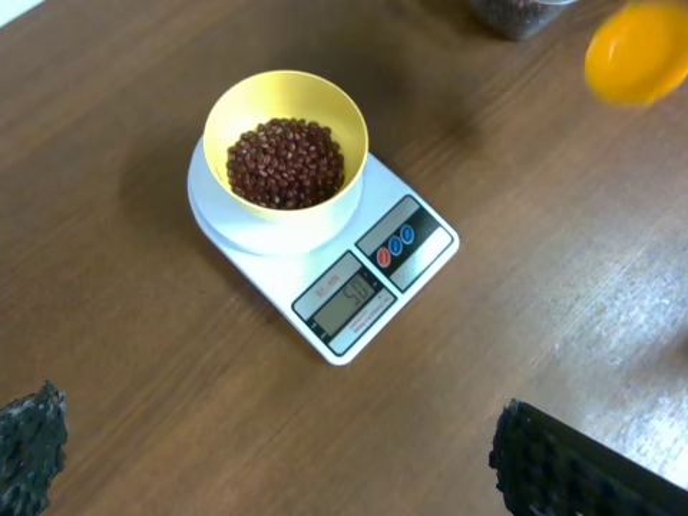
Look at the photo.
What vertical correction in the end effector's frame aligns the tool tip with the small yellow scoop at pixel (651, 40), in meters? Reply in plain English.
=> The up/down offset of the small yellow scoop at pixel (651, 40) from the tool axis, in the tool frame, is 0.067 meters up.
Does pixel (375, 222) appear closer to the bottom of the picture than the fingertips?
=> No.
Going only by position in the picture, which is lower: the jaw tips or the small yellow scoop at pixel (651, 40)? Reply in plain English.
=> In the picture, the jaw tips appear lower than the small yellow scoop at pixel (651, 40).
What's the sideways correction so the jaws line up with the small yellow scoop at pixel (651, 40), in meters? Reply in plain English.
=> Compared with the fingertips, the small yellow scoop at pixel (651, 40) sits off to the side by 0.250 meters right.
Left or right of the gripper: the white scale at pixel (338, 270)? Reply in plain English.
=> Horizontally, the white scale at pixel (338, 270) is offset from the gripper to the right.
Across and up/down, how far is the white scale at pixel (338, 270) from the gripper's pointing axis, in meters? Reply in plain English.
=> Aligning the claw with the white scale at pixel (338, 270) in the end effector's frame takes 0.041 meters right and 0.100 meters down.
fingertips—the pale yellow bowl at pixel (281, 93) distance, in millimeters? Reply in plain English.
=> The gap from the gripper tips to the pale yellow bowl at pixel (281, 93) is around 322 millimeters.
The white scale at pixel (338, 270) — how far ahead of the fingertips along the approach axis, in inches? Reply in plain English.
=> Along the tool axis, the white scale at pixel (338, 270) sits beyond the tool tip by 10.2 inches.
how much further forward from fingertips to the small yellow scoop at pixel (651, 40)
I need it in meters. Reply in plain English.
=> In the gripper's forward direction, the gap from the tips to the small yellow scoop at pixel (651, 40) measures 0.280 meters.
